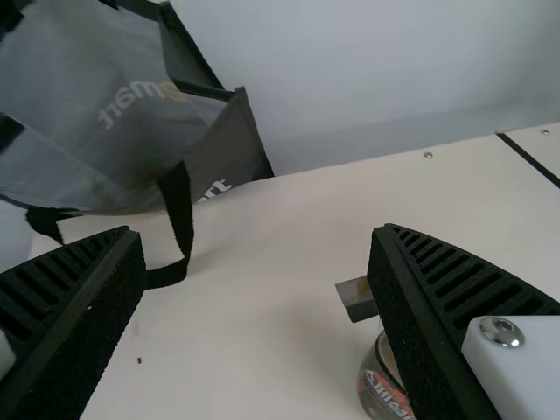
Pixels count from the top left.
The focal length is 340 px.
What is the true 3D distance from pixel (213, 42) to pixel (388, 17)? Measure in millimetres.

307 millimetres

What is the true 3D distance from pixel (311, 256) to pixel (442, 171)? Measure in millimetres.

281 millimetres

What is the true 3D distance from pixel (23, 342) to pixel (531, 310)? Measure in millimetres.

109 millimetres

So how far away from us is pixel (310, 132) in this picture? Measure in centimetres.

73.6 centimetres

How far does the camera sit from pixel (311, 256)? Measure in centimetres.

44.5 centimetres

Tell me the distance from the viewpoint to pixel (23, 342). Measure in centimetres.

6.9 centimetres

